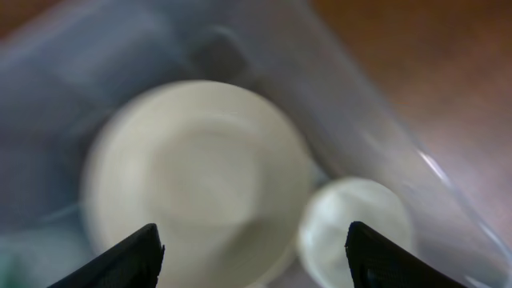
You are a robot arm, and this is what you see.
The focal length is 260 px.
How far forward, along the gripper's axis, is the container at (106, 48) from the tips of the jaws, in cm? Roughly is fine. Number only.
16
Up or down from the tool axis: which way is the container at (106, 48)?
up
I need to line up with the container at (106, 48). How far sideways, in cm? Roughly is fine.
13 left
